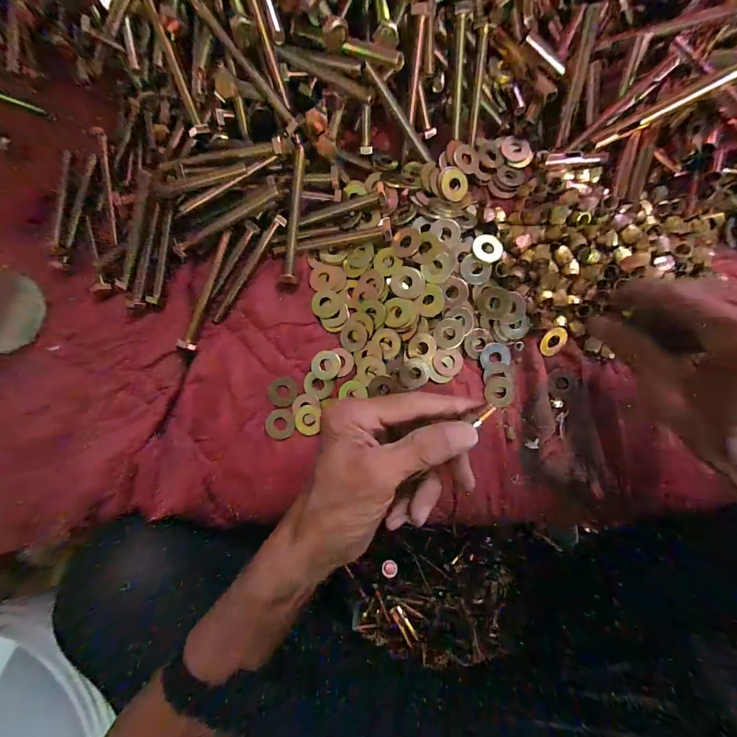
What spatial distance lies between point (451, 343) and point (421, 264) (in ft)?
0.223

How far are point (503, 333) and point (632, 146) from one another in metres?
0.170

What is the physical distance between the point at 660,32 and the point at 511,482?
1.131 feet

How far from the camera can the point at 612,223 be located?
0.258 meters

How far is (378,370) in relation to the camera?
0.908 ft

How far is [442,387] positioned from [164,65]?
33.0 cm

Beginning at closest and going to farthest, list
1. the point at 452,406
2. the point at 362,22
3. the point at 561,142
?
the point at 452,406 → the point at 362,22 → the point at 561,142

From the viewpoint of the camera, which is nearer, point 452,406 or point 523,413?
point 452,406

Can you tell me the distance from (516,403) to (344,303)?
6.41 inches

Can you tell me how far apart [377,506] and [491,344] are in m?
0.159

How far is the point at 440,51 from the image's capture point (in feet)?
0.873

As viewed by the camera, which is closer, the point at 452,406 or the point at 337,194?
the point at 452,406

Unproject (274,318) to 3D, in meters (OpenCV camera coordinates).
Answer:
(-0.080, -0.043, 0.292)

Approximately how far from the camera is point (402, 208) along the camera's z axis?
0.939 ft

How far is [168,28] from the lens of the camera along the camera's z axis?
0.254m

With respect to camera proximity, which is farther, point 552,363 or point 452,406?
point 552,363

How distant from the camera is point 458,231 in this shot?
0.269 m

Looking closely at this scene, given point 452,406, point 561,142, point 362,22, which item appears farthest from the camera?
point 561,142

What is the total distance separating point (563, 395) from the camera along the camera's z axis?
27.3 centimetres

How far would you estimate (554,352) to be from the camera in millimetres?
276

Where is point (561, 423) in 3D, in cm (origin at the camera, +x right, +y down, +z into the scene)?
(15.4, 4.4, 27.0)

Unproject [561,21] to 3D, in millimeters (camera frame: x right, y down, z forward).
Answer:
(155, -280, 275)

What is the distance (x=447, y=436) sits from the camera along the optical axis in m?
0.202
